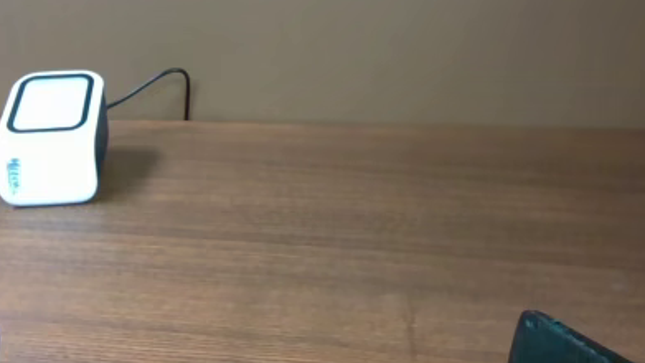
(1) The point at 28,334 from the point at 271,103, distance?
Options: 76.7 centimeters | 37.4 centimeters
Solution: 37.4 centimeters
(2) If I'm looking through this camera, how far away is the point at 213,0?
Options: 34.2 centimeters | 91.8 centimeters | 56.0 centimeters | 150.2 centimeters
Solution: 56.0 centimeters
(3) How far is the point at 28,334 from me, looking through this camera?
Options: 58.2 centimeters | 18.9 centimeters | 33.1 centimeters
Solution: 33.1 centimeters
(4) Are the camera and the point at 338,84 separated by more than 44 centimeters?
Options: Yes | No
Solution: Yes
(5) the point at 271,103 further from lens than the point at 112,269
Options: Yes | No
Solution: Yes
